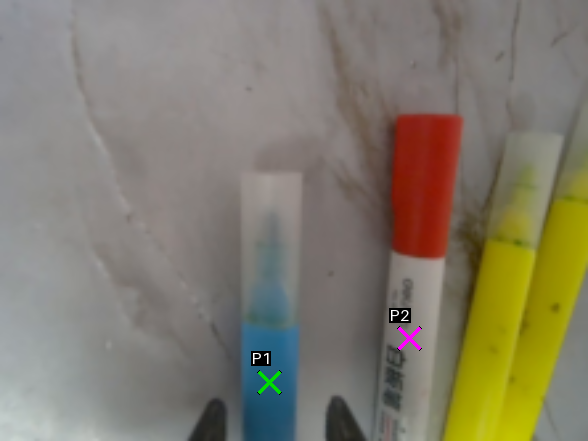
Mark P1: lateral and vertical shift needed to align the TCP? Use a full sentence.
Lining the jaws up with mark P1 requires a translation of 0.1 cm left and 1.0 cm up.
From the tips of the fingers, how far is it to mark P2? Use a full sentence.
The Euclidean distance from the gripper fingertips to mark P2 is 4.5 cm.
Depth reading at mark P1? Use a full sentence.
Mark P1 lies at roughly 9.2 cm from the camera.
